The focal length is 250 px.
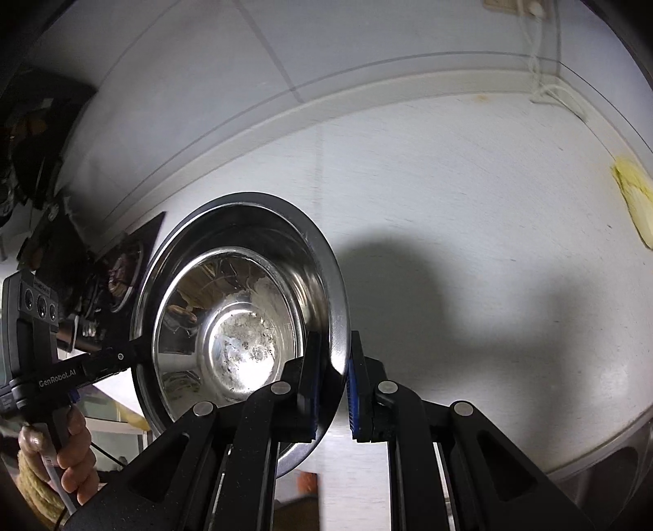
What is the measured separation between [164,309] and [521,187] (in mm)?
411

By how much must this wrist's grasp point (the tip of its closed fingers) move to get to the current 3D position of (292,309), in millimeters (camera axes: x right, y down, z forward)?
(-23, -15, 23)

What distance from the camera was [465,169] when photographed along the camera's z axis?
273mm

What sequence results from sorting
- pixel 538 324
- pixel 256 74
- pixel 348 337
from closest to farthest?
pixel 348 337
pixel 538 324
pixel 256 74

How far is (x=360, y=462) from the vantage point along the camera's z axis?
0.631 ft

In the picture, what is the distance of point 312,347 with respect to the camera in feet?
0.344

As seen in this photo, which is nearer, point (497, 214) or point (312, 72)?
point (497, 214)

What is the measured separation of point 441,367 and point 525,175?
10.61 inches

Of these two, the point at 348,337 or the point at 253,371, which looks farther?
the point at 253,371

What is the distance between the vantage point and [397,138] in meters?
0.336

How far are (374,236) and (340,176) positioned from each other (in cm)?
11.9

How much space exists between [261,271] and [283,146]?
366mm

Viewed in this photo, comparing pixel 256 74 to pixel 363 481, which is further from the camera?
pixel 256 74

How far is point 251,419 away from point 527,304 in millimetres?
257

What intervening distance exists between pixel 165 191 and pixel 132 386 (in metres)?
0.525

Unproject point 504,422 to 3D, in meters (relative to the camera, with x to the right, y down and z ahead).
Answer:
(0.164, 0.138, 0.158)

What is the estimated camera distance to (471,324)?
0.686 feet

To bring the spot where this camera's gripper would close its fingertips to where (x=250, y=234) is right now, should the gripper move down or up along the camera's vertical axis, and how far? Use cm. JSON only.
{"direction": "up", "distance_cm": 6.3}

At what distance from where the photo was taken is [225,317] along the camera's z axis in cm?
18.0

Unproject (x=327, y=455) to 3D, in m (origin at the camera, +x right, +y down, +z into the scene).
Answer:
(0.000, 0.184, 0.207)

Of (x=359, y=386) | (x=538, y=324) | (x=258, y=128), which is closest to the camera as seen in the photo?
(x=359, y=386)

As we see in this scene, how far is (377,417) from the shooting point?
0.224 feet

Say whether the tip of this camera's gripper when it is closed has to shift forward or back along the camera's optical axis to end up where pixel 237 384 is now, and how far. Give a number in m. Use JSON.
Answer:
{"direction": "forward", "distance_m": 0.028}

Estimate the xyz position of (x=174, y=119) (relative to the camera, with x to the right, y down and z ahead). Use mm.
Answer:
(-342, -346, 400)

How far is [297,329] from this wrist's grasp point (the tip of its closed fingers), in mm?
27

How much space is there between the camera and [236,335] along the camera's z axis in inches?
6.75

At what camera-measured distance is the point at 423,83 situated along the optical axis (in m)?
0.339
